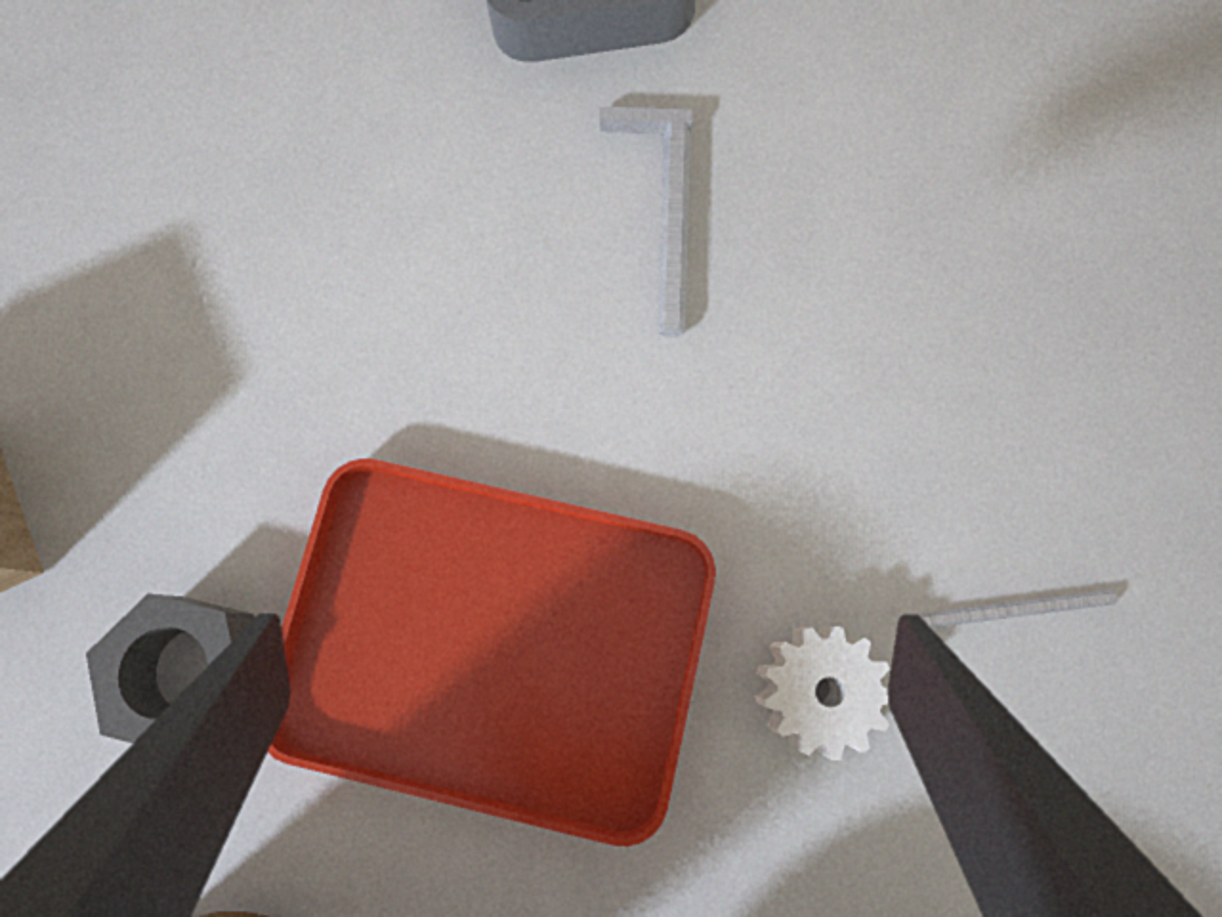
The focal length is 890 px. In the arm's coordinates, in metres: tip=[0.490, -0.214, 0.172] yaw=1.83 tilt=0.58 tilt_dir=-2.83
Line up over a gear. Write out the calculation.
Gear: pixel (842, 700)
Going straight down, the gripper lands at: (603, 645)
Gap right in the picture ≈ 0.066 m
Gap up in the picture ≈ -0.014 m
Picture right, in the arm's axes = (cos(yaw), sin(yaw)) = (cos(1.83), sin(1.83)) = (-0.256, 0.967)
Picture up, in the arm's axes = (-sin(yaw), cos(yaw)) = (-0.967, -0.256)
Move = gap right × picture right + gap up × picture up = 0.066 × (-0.256, 0.967) + (-0.014) × (-0.967, -0.256) = (-0.003, 0.067) m
Target = tip + move = (0.490, -0.214) + (-0.003, 0.067) = (0.487, -0.147) m
Distance to move = √((-0.003)² + 0.067²) = 0.067 m
Already lined up (within 0.02 m)? 0.067 ≥ 0.02, so no
